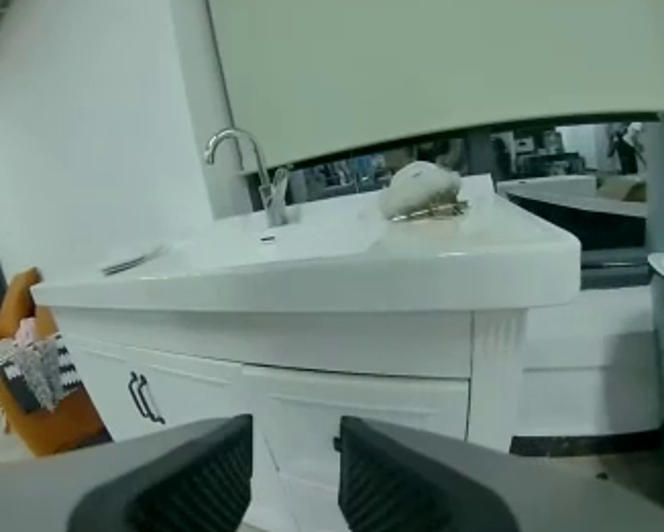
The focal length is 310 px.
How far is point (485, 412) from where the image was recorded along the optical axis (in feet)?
1.003

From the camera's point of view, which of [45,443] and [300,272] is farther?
[45,443]

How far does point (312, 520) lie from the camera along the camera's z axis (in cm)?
49.1

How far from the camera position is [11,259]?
1890 mm

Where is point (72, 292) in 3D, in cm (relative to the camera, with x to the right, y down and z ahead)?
(-50.1, 5.1, 47.4)

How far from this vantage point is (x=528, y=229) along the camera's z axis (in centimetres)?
27.3

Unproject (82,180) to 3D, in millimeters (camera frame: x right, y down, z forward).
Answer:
(-1159, -413, 1146)

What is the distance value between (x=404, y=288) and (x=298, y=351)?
6.75 inches

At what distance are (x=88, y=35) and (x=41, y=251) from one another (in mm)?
1444

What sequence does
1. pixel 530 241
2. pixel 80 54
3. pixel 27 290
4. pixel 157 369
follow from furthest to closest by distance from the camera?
pixel 27 290
pixel 80 54
pixel 157 369
pixel 530 241

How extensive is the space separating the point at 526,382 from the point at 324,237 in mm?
687

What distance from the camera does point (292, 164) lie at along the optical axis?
3.293ft

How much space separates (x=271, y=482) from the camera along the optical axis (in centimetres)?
48.7

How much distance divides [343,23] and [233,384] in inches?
39.43

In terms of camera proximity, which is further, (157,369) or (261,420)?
(157,369)

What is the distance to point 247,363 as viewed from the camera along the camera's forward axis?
16.17 inches

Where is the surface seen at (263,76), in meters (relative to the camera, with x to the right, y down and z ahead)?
(-0.217, -0.641, 0.927)

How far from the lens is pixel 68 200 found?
4.061 ft

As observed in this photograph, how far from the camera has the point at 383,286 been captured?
261mm

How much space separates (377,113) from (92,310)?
89.9 cm

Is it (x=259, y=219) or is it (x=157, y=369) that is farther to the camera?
(x=259, y=219)

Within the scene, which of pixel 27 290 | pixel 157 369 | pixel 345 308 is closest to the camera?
pixel 345 308

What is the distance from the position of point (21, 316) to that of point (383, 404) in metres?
2.464
